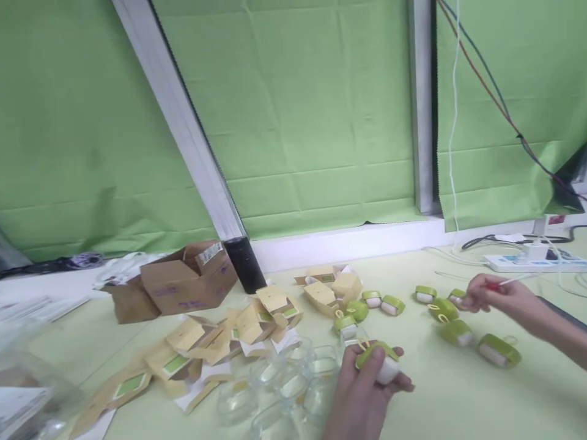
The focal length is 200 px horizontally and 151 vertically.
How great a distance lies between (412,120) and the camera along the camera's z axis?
59.4 cm

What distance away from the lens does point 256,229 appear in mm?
811

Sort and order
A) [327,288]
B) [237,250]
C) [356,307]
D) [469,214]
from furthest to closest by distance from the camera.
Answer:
[469,214] > [237,250] > [327,288] > [356,307]

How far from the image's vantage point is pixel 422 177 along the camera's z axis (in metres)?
0.648

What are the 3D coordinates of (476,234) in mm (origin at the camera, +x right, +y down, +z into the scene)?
(714, 79, 649)

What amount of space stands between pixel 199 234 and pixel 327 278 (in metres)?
0.551

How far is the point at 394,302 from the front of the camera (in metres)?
0.397

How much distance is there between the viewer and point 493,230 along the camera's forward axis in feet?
2.144

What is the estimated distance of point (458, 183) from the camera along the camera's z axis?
65.9cm

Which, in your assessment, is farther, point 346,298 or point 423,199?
point 423,199

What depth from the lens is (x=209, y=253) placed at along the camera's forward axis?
1.991 feet

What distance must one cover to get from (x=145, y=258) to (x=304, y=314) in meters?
0.514

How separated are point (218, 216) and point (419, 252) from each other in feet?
2.419

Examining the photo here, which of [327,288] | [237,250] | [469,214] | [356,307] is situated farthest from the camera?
[469,214]

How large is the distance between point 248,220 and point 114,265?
1.291ft

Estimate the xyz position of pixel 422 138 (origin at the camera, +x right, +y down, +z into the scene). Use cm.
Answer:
(44.1, -37.1, 59.7)

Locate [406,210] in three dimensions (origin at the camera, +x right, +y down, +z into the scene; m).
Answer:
(0.446, -0.048, 0.705)

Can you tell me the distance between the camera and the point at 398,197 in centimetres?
71.9

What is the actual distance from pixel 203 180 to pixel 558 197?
1.253 m

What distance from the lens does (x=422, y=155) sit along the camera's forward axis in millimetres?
621

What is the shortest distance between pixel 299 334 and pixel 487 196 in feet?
2.916

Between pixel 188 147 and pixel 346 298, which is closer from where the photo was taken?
pixel 346 298

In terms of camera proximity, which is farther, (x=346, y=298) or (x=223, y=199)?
(x=223, y=199)
